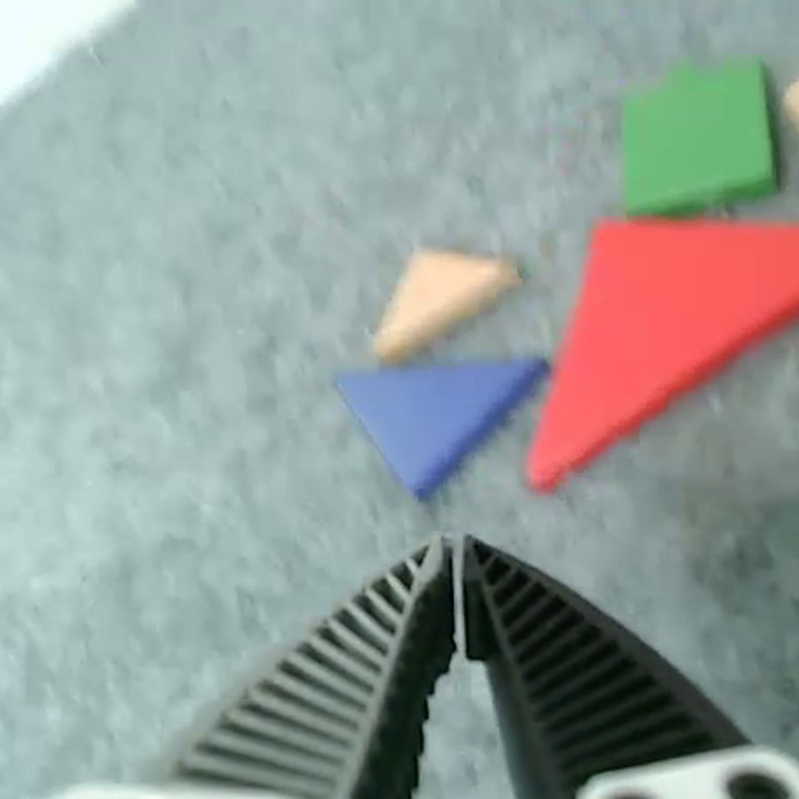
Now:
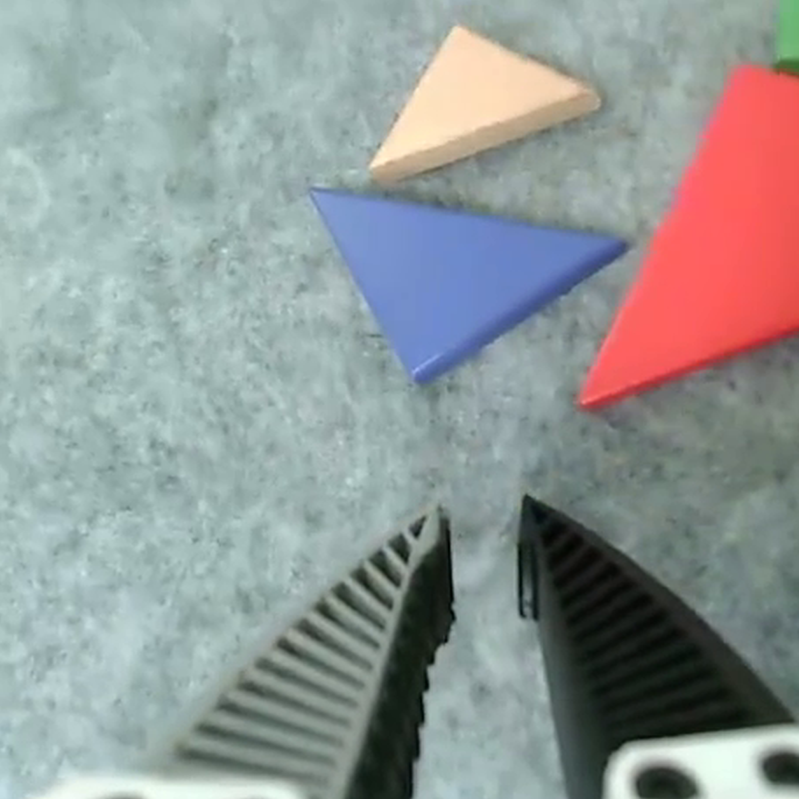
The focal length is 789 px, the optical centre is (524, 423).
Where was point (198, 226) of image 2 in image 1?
[266, 427]
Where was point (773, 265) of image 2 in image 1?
[641, 348]
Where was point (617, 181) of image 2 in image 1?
[540, 322]
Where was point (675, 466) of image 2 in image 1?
[610, 519]
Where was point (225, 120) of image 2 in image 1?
[281, 353]
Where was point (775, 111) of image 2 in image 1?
[625, 247]
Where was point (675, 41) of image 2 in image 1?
[566, 222]
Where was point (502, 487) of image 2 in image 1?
hidden
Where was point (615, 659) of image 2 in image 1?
on the gripper
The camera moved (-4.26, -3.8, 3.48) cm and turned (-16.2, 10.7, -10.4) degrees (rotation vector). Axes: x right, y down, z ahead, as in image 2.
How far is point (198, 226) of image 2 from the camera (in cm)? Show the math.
Match in image 1: (266, 427)
Lens distortion: small
Without the rotation = (266, 427) rotated by (16.2, -10.7, 10.4) degrees = (98, 120)
Shift in y = 120 - 226 = -106 px
Pixels from centre = 120 - 423 = -303 px
Depth = (focal length * move down - pixels from centre * move ahead) / shift = (789 * (-3.8) - (-303) * 3.48) / (-106) = (-2998.2 - (-1054.44)) / (-106) = -1943.76 / (-106) = 18.3 cm
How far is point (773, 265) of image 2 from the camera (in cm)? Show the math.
Match in image 1: (641, 348)
Lens distortion: small
Without the rotation = (641, 348) rotated by (16.2, -10.7, 10.4) degrees = (529, 124)
Shift in x = 529 - 773 = -244 px
Pixels from centre = 529 - 524 = 5 px
Depth = (focal length * move right - pixels from centre * move ahead) / shift = (789 * (-4.26) - 5 * 3.48) / (-244) = (-3361.14 - 17.4) / (-244) = -3378.54 / (-244) = 13.8 cm
